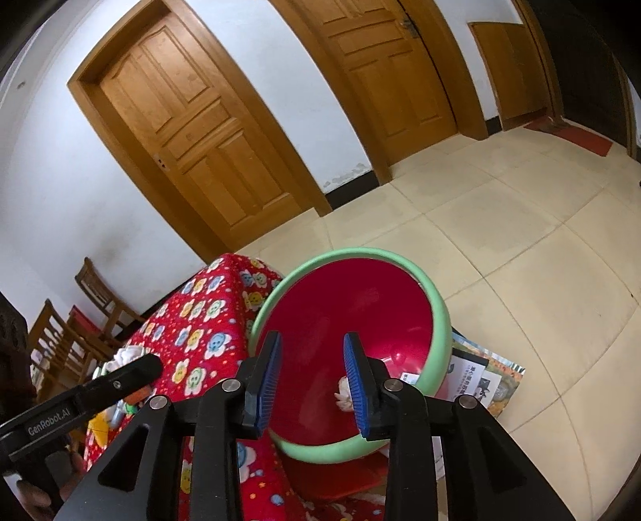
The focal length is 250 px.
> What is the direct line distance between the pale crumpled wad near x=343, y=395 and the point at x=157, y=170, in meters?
It comes to 1.790 m.
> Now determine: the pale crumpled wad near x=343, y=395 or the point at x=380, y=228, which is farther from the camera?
It would be the point at x=380, y=228.
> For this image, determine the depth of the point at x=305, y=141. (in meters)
Around 1.273 m.
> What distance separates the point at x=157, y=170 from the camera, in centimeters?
About 137.6 cm.
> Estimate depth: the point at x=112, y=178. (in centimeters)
Somewhere near 117.5 cm.
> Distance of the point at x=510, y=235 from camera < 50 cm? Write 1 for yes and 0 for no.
0
